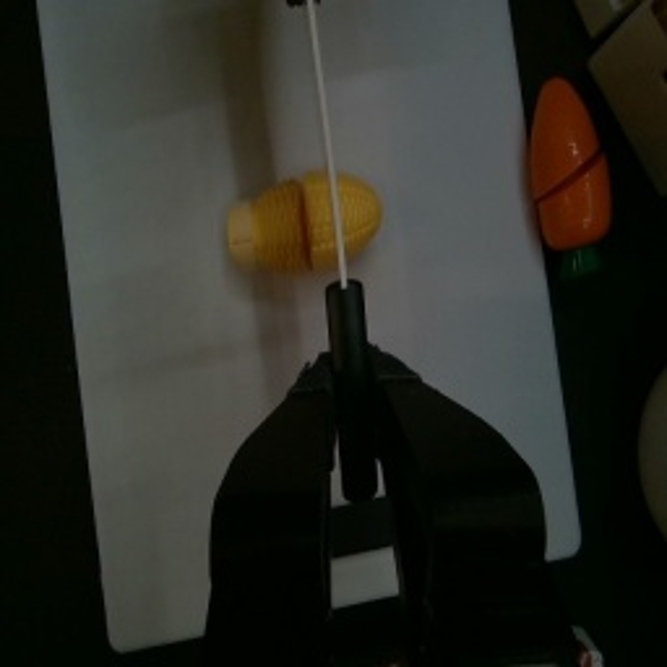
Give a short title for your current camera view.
Gripper holding knife over toy food
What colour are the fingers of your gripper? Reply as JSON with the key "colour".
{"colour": "black"}
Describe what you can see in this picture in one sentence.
A black gripper holds a dark-handled tool with a thin blade above a yellow toy corn on a white board, with an orange toy carrot lying at the board's right edge.
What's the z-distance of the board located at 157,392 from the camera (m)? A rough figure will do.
Its depth is about 0.24 meters.
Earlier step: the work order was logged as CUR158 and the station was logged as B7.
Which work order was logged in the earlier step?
CUR158
